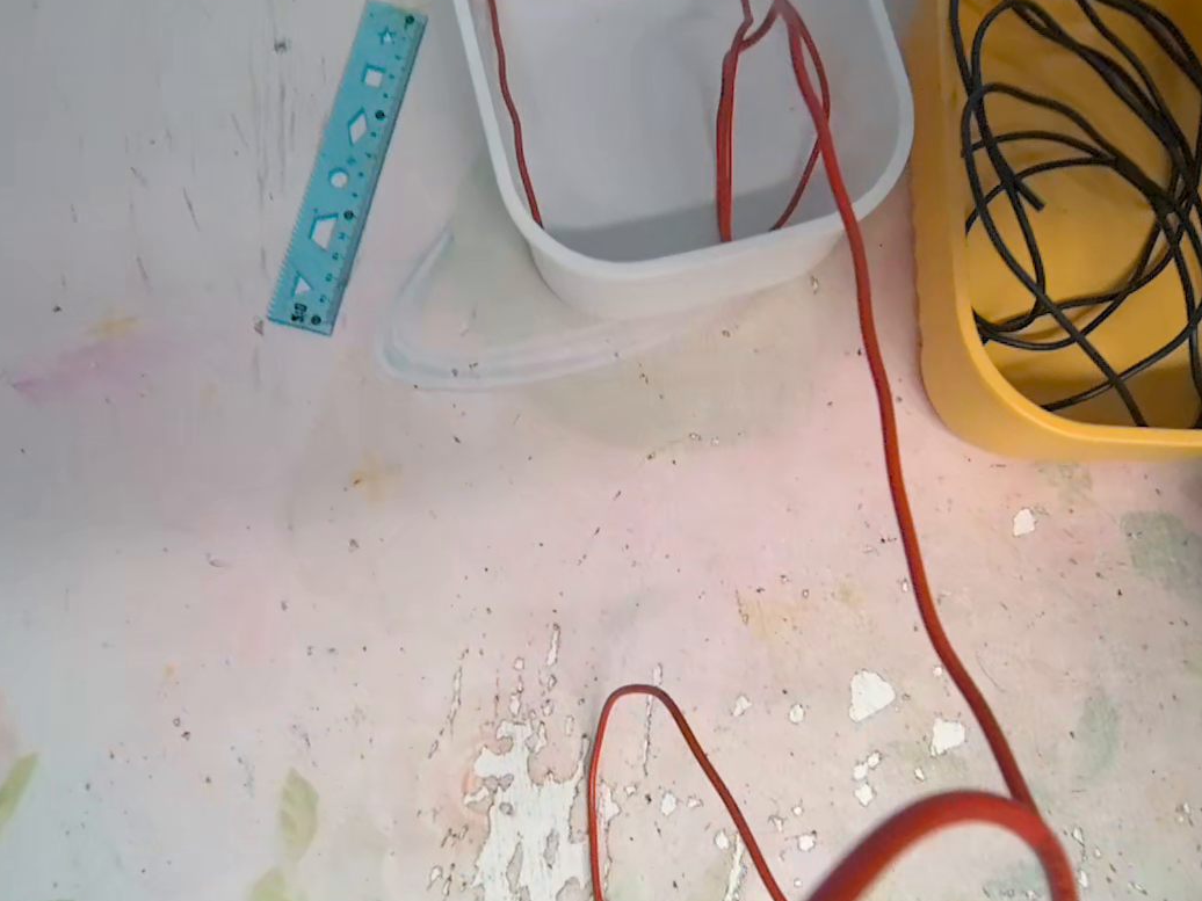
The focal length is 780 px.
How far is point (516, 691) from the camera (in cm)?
32.9
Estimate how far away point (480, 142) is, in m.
0.371
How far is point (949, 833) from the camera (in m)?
0.322
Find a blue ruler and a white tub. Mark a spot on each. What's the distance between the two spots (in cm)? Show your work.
Blue ruler: at (370, 93), depth ≈ 37.4 cm
White tub: at (610, 59), depth ≈ 37.7 cm
Offset in the image plane ≈ 11.6 cm
Depth offset = 37.7 − 37.4 = 0.3 cm
Total distance = √(offset in the image plane² + depth offset²) = √(11.6² + 0.3²) = 11.6 cm
